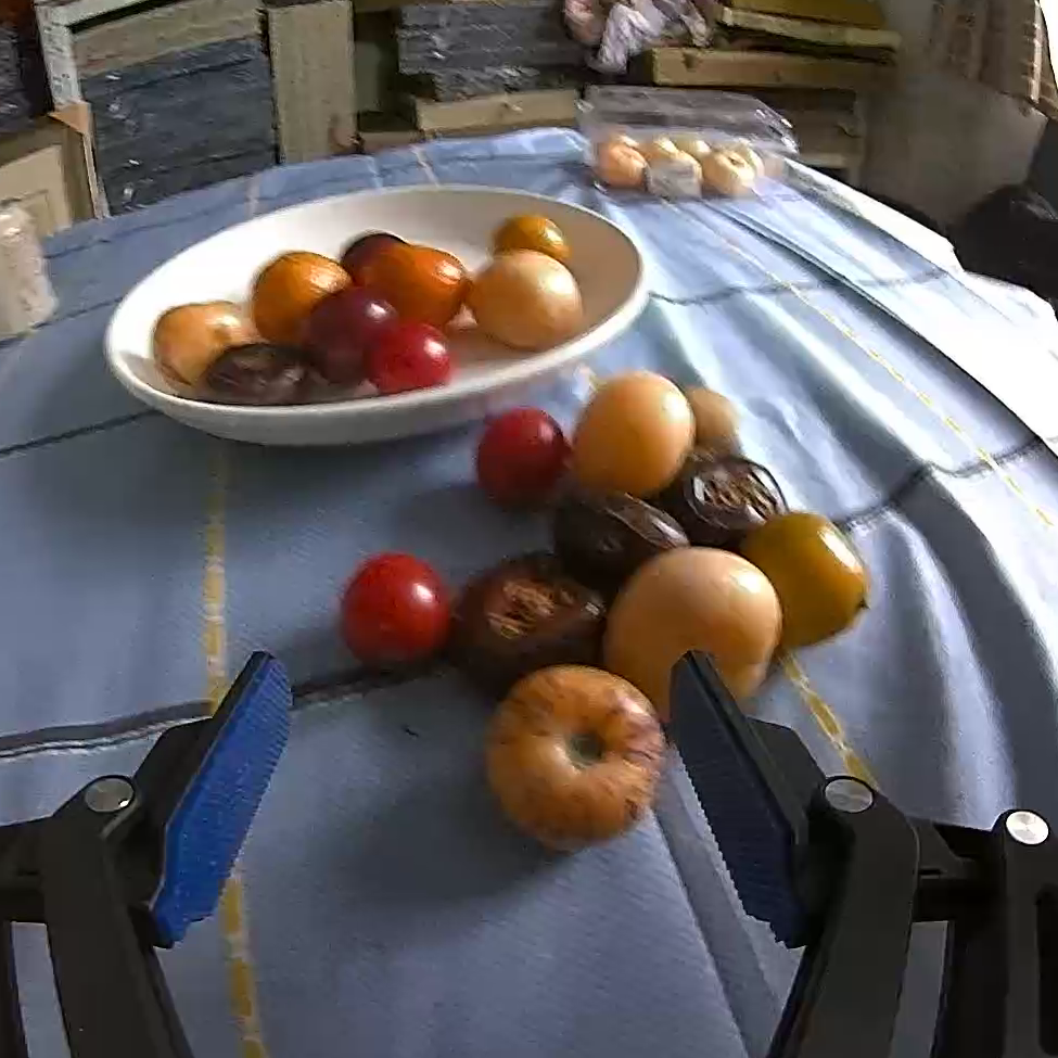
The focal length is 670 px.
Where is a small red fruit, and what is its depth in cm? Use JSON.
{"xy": [409, 355], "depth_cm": 23.6}
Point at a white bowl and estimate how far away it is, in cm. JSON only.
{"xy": [451, 218], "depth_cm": 38.6}
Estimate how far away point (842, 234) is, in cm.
42.1
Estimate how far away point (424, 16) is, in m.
1.09
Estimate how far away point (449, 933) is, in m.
0.12
